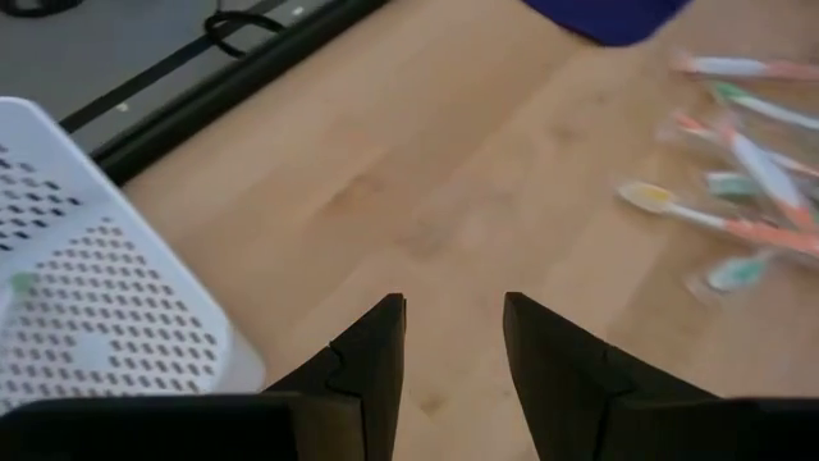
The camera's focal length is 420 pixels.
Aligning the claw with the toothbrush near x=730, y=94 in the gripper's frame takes 24 cm to the right and 5 cm up.
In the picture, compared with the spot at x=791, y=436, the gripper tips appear higher.
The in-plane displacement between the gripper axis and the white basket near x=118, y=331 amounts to 18 cm to the left and 8 cm down.
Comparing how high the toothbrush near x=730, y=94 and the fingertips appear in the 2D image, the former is higher.
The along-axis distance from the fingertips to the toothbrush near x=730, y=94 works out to 25 cm.
